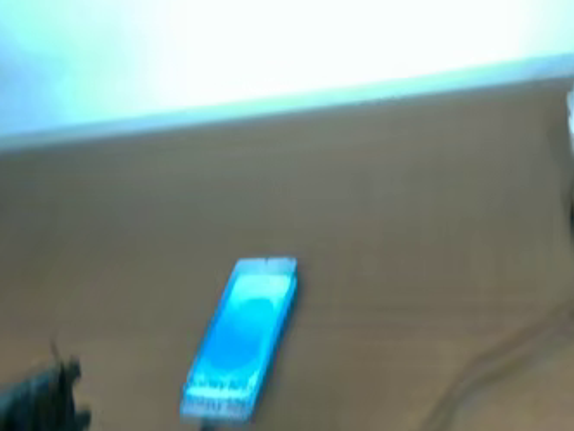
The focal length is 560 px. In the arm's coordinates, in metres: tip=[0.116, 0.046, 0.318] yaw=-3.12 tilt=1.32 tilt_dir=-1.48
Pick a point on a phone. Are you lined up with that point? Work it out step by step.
Phone: pixel (223, 385)
Where the gripper would land if lowered straight down: below the image
Gap right in the image ≈ -0.195 m
Gap up in the image ≈ 0.226 m
Image right, in the arm's axes = (cos(yaw), sin(yaw)) = (cos(-3.12), sin(-3.12)) = (-1.000, -0.022)
Image up, in the arm's axes = (-sin(yaw), cos(yaw)) = (0.022, -1.000)
Move = gap right * image right + gap up * image up = -0.195 * (-1.000, -0.022) + 0.226 * (0.022, -1.000) = (0.200, -0.222) m
New position = tip + move = (0.116, 0.046) + (0.200, -0.222) = (0.316, -0.176) m
Length of the move = sqrt(0.200^2 + (-0.222)^2) = 0.299 m
Lined up (within 0.02 m)? 0.299 >= 0.02, so no
